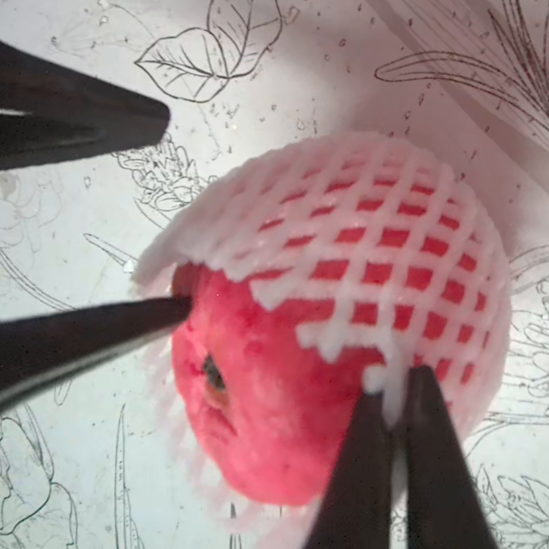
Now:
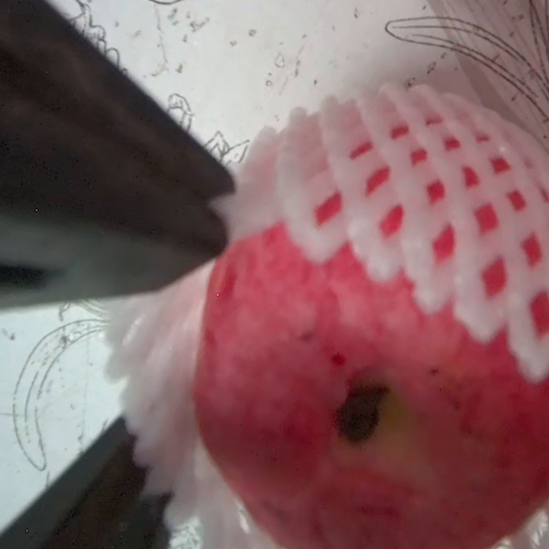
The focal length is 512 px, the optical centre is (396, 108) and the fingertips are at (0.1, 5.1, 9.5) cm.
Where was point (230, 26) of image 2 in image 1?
[256, 106]
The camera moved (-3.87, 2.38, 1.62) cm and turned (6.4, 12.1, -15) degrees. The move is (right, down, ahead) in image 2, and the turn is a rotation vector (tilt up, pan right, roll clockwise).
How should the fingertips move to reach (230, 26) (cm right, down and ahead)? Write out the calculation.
Match in image 1: (256, 106)
Lens distortion: small
Without the rotation = (256, 106) rotated by (-6.4, -12.1, 15) degrees = (130, 111)
Parallax in x = 130 - 230 = -100 px
Pixels from centre = 130 - 396 = -266 px
Depth = (focal length · move right - pixels from centre · move ahead) / parallax = (512 · (-3.87) - (-266) · 1.62) / (-100) = (-1981.44 - (-430.92)) / (-100) = -1550.52 / (-100) = 15.5 cm
Right of the camera ≈ -5.0 cm
Down from the camera ≈ -2.3 cm
Offset = (right, down, depth) - fingertips = (-5.0, -2.3, 15.5) - (0.1, 5.1, 9.5) = (-5.1, -7.4, 6.0) cm
Would closing now pinch that exact spot? no
